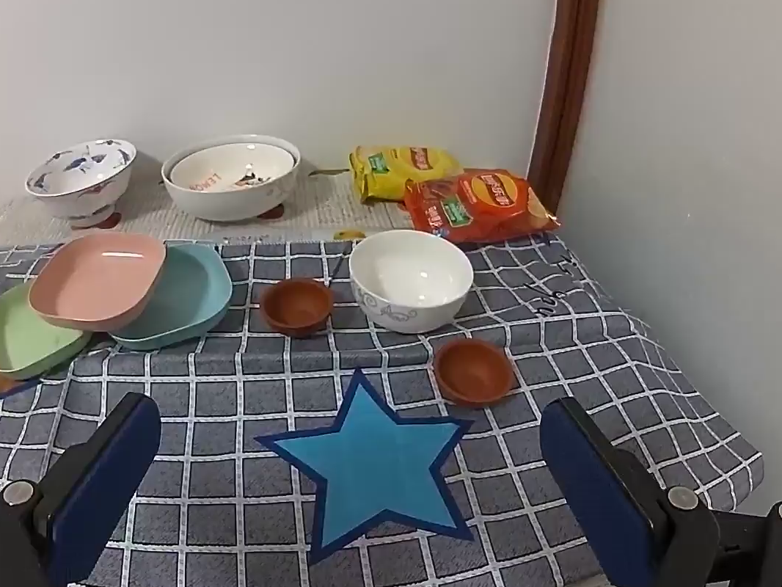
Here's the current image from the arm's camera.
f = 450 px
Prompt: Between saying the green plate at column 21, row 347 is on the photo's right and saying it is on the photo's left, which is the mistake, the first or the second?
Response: The first

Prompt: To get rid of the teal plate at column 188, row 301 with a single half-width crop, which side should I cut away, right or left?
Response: Left

